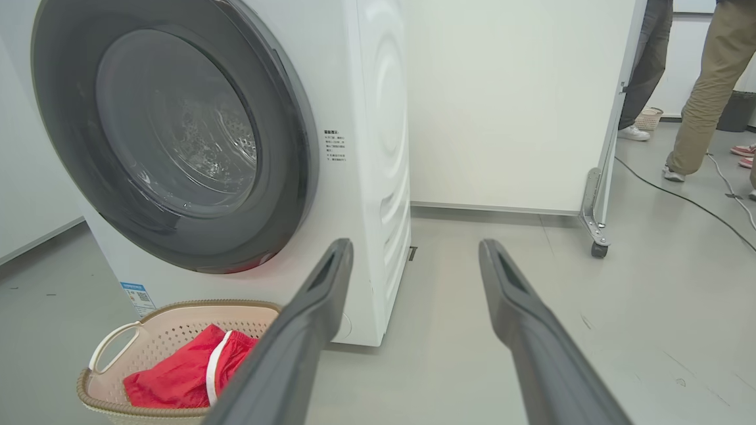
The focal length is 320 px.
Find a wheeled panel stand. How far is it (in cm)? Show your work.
Position in the image: (594, 177)
Endpoints: (588, 173), (597, 257)
Size in pixels = sqrt((597 - 588)**2 + (257 - 173)**2) = 84 px
Physical size ~ 25.0 cm
Depth = focal length * physical size / size in pixels = 320 * 25.0 / 84 = 95.2 cm
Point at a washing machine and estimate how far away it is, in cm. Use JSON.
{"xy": [220, 89], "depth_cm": 43.9}
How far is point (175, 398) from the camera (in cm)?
48.3
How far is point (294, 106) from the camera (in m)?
0.39
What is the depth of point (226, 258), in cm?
52.4
